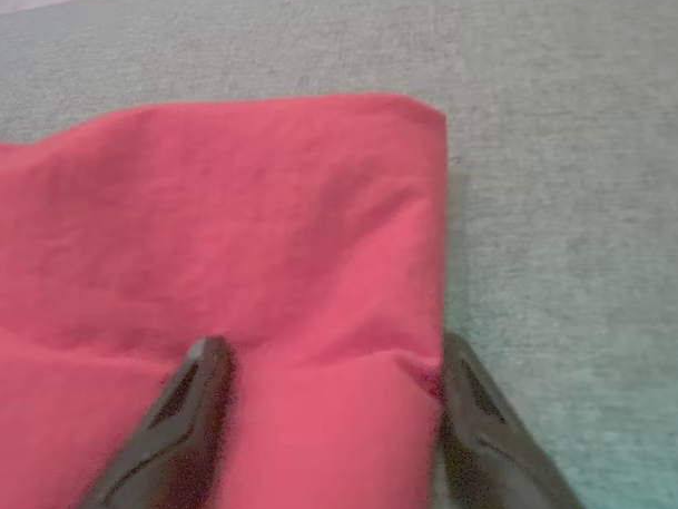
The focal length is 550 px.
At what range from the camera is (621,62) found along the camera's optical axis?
14.6 centimetres

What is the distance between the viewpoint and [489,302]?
10.2 cm

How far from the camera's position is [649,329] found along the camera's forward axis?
0.094 metres

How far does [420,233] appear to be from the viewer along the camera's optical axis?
0.342ft

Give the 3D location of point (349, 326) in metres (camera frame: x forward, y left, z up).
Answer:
(0.096, -0.002, -0.013)

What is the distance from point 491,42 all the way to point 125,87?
0.114m

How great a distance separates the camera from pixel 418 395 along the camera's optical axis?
0.087 m

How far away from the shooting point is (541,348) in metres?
0.095

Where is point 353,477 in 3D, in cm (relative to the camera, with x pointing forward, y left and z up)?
(7.6, -0.2, -3.2)

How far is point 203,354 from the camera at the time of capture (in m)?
0.099

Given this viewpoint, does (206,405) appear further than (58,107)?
No

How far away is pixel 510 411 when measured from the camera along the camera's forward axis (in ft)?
0.272

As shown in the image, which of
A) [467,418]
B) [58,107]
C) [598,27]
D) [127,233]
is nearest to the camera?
[467,418]

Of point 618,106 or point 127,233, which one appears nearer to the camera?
point 127,233

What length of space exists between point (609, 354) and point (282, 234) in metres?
0.063

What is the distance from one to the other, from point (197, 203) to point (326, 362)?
43 mm

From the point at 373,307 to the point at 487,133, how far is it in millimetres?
60

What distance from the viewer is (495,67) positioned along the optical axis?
0.152 m

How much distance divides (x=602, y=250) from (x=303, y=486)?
0.072 m

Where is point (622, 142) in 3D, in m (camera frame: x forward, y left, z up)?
(0.125, -0.062, 0.024)

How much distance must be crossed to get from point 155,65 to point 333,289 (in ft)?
0.415

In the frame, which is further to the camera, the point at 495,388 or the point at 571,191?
the point at 571,191

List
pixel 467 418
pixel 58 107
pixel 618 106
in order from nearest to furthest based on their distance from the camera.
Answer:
pixel 467 418 → pixel 618 106 → pixel 58 107
